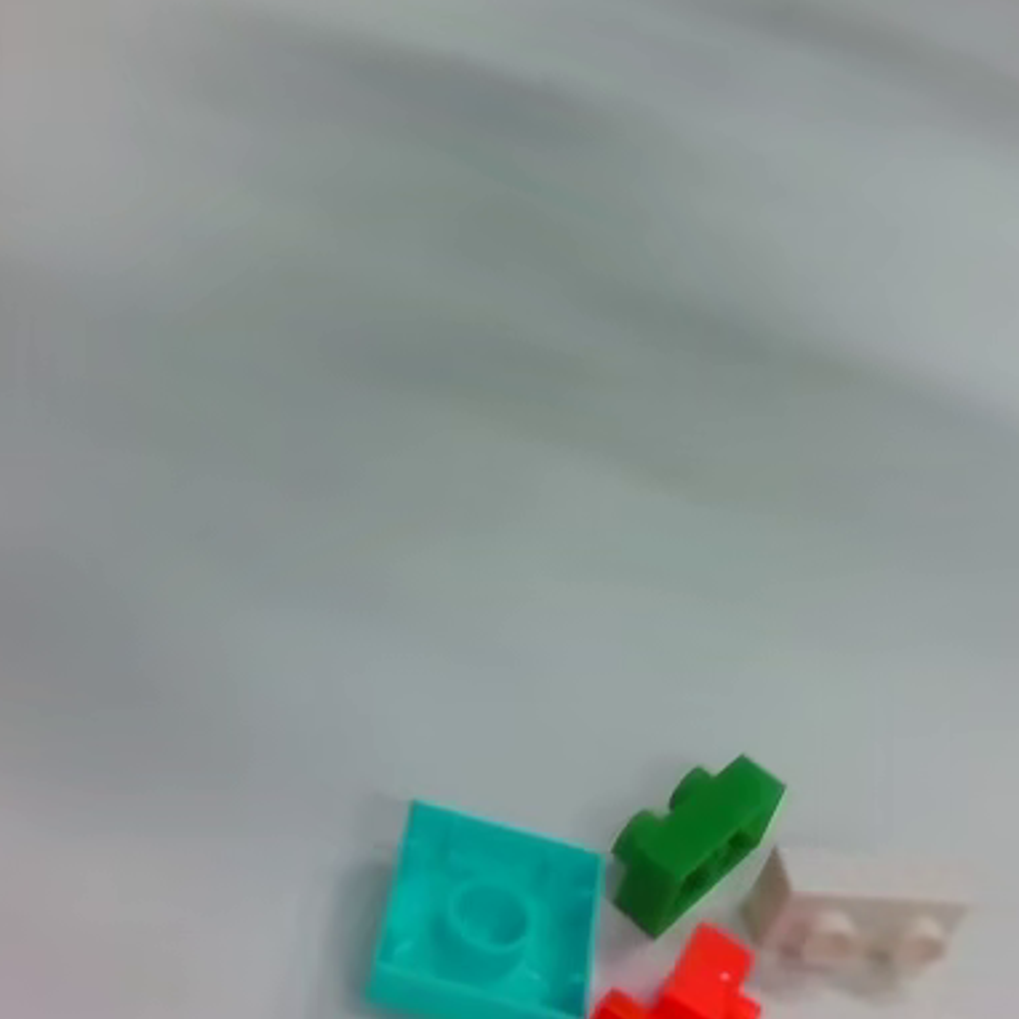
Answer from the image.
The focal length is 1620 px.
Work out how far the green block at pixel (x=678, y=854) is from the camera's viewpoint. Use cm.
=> I'd say 25.6cm.
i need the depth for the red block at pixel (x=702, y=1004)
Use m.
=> Roughly 0.233m.
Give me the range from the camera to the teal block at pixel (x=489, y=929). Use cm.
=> Depth: 24.4cm.
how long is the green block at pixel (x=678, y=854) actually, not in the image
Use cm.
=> Approximately 3.4cm.
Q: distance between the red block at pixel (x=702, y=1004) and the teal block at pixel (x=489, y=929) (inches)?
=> It comes to 1.3in.
